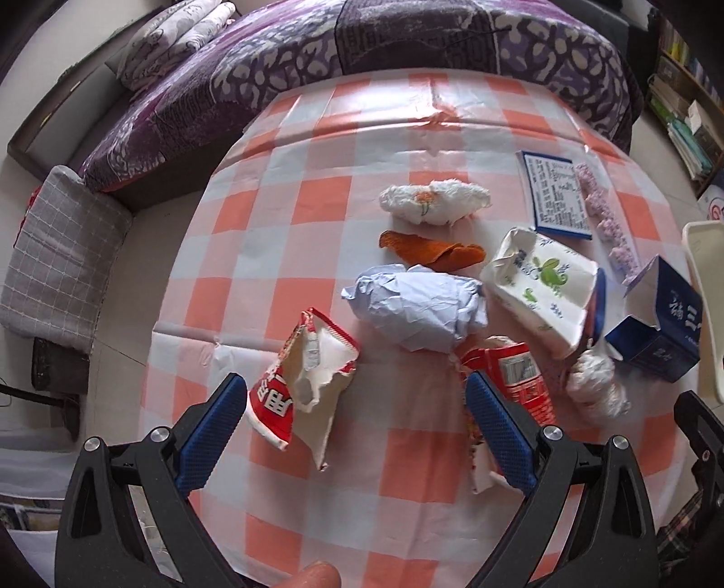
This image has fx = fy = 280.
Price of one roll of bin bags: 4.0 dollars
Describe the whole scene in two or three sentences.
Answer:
A table with a checked cover holds scattered litter, including crumpled paper, torn red-and-white packaging, an orange peel-like piece and a dark blue box. Two black gripper fingers with blue pads reach in from the bottom. Behind the table is a bed with a purple patterned cover, and shelves stand at the upper right.
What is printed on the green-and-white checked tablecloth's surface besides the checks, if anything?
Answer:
The checked tablecloth is orange-red and white, not green and white, and no other print is plain to see on it.
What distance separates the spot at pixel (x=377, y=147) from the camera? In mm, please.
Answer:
262 mm
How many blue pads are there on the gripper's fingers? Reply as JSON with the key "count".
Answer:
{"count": 2}
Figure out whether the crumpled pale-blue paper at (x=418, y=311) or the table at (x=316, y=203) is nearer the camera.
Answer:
The crumpled pale-blue paper
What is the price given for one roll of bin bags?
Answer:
One roll of bin bags costs 4.0 dollars.
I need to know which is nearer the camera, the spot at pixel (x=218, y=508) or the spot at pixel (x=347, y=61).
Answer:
The spot at pixel (x=218, y=508)
